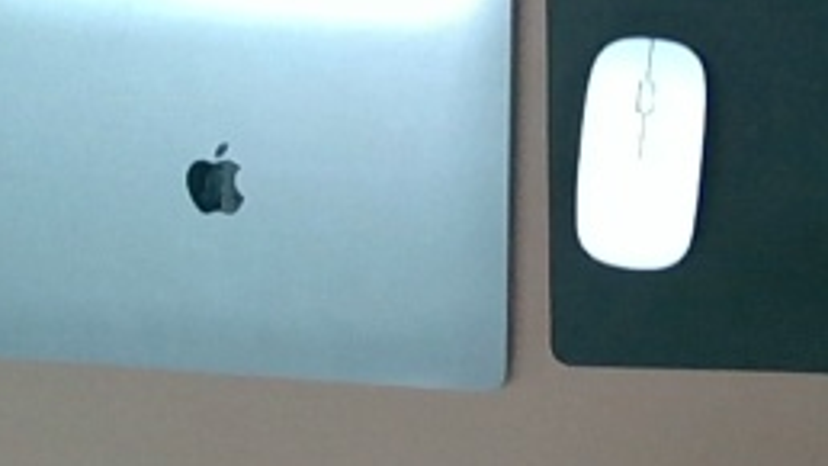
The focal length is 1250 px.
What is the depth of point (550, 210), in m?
0.626
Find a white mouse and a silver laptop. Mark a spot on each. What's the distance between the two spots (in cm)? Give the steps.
White mouse: at (646, 94), depth: about 60.0 cm
Silver laptop: at (210, 165), depth: about 63.3 cm
Difference in the image plane: about 22.3 cm
Depth difference = 63.3 - 60.0 = 3.3 cm
Distance = sqrt(difference in the image plane^2 + depth difference^2) = sqrt(22.3^2 + 3.3^2) = 22.5 cm
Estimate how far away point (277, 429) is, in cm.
65.6
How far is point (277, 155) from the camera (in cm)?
62.9
